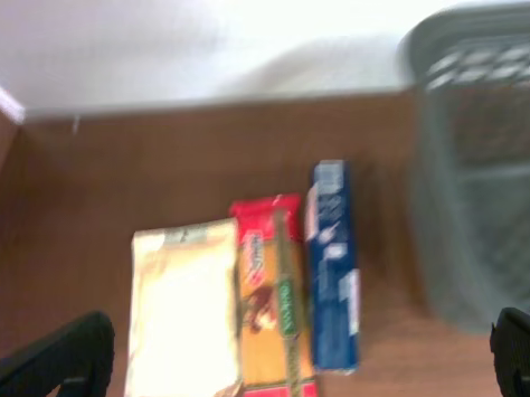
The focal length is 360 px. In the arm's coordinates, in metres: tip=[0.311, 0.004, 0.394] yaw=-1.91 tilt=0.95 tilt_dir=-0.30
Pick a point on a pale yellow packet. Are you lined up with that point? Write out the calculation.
Pale yellow packet: pixel (183, 308)
Going straight down, the gripper lands at: (330, 382)
Gap right in the picture ~ -0.195 m
Gap up in the picture ~ 0.087 m
Picture right, in the arm's axes = (cos(yaw), sin(yaw)) = (cos(-1.91), sin(-1.91)) = (-0.333, -0.943)
Picture up, in the arm's axes = (-sin(yaw), cos(yaw)) = (0.943, -0.333)
Move = gap right * picture right + gap up * picture up = -0.195 * (-0.333, -0.943) + 0.087 * (0.943, -0.333) = (0.147, 0.155) m
Target = tip + move = (0.311, 0.004) + (0.147, 0.155) = (0.458, 0.159) m
Distance to move = sqrt(0.147**2 + 0.155**2) = 0.214 m
Lined up (within 0.02 m)? 0.214 >= 0.02, so no
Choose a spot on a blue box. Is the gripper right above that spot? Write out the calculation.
Blue box: pixel (332, 263)
Going straight down, the gripper lands at: (330, 382)
Gap right in the picture ~ 0.005 m
Gap up in the picture ~ 0.130 m
Picture right, in the arm's axes = (cos(yaw), sin(yaw)) = (cos(-1.91), sin(-1.91)) = (-0.333, -0.943)
Picture up, in the arm's axes = (-sin(yaw), cos(yaw)) = (0.943, -0.333)
Move = gap right * picture right + gap up * picture up = 0.005 * (-0.333, -0.943) + 0.130 * (0.943, -0.333) = (0.121, -0.048) m
Target = tip + move = (0.311, 0.004) + (0.121, -0.048) = (0.432, -0.044) m
Distance to move = sqrt(0.121**2 + (-0.048)**2) = 0.130 m
Lined up (within 0.02 m)? 0.130 >= 0.02, so no
